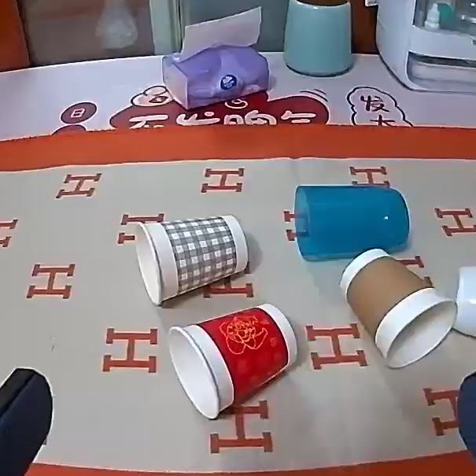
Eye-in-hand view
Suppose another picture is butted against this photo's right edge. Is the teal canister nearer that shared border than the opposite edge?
Yes.
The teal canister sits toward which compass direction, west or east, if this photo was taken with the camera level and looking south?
West.
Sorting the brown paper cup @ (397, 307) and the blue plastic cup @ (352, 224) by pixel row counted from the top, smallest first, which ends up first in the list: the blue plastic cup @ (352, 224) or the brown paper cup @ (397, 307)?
The blue plastic cup.
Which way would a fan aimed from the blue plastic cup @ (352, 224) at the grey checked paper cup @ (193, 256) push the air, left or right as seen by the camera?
Left.
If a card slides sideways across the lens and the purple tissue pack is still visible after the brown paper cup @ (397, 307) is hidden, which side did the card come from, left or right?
Right.
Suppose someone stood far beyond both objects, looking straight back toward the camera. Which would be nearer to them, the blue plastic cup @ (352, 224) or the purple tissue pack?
The purple tissue pack.
